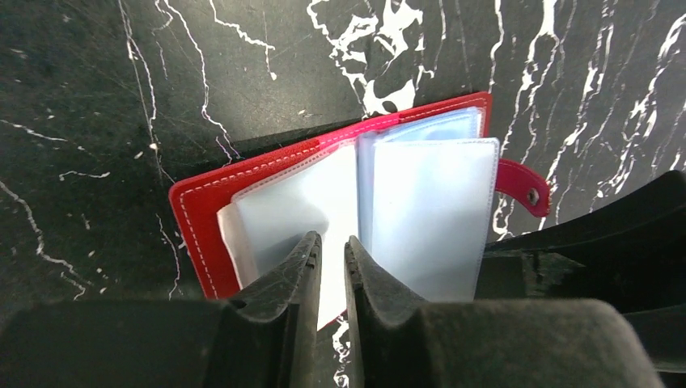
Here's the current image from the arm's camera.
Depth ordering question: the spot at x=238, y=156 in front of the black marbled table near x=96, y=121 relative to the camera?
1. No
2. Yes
1
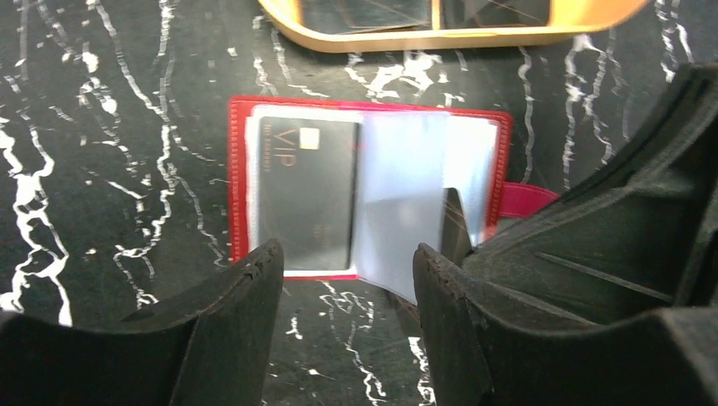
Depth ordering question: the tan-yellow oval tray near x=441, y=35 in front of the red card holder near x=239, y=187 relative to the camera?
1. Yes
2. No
1
